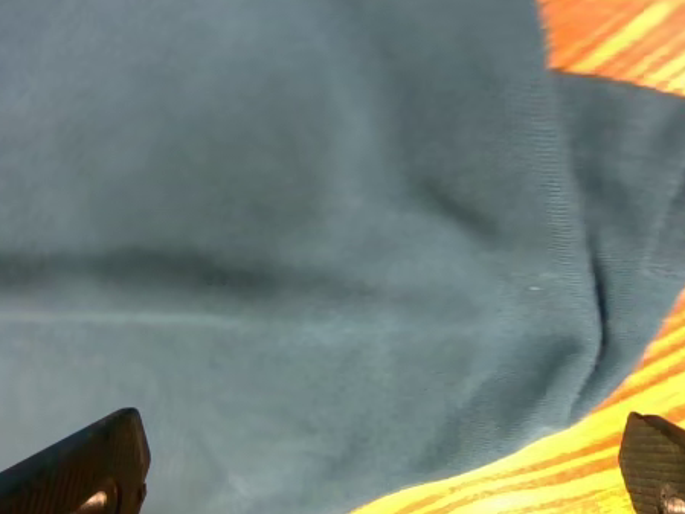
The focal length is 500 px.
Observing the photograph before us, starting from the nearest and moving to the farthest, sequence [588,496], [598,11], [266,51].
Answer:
[598,11] < [266,51] < [588,496]

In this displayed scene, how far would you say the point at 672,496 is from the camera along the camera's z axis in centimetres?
7.5

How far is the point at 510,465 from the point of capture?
0.627ft

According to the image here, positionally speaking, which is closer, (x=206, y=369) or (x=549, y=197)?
(x=549, y=197)

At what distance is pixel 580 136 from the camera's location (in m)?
0.122

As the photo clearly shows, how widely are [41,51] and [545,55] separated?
0.438ft

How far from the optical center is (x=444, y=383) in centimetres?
17.5

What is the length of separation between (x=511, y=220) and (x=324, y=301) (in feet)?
0.218

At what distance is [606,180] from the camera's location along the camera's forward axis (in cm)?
12.6

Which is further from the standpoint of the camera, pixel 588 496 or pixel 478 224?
pixel 588 496

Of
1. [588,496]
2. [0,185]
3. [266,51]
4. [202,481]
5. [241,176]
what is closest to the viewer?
[266,51]

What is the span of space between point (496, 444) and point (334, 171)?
0.123 metres

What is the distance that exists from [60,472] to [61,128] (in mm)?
113

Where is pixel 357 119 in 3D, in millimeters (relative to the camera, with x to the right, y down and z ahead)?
(4, -37, 133)

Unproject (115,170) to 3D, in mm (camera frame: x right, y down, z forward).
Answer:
(-68, -26, 157)

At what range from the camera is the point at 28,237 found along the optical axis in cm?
17.8

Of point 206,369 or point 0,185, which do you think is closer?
point 0,185

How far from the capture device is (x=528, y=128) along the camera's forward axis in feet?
0.408

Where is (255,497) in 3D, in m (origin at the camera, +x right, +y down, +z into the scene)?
(-0.039, 0.111, 0.232)

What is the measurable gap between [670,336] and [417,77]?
0.113 m

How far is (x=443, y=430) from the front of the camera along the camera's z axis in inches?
7.37

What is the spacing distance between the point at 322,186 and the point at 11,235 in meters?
0.112

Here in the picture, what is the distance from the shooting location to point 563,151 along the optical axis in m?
0.125
